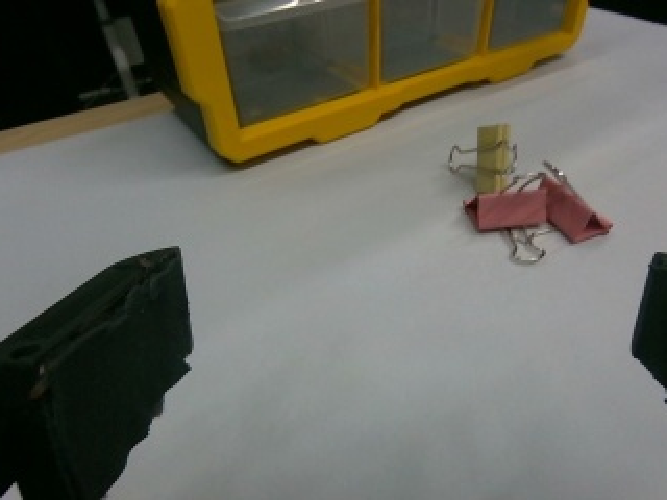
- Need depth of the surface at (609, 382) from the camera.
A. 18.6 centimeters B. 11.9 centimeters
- A
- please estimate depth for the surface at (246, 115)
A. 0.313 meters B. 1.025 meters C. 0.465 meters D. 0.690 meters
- A
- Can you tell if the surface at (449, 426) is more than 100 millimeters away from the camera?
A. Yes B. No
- A
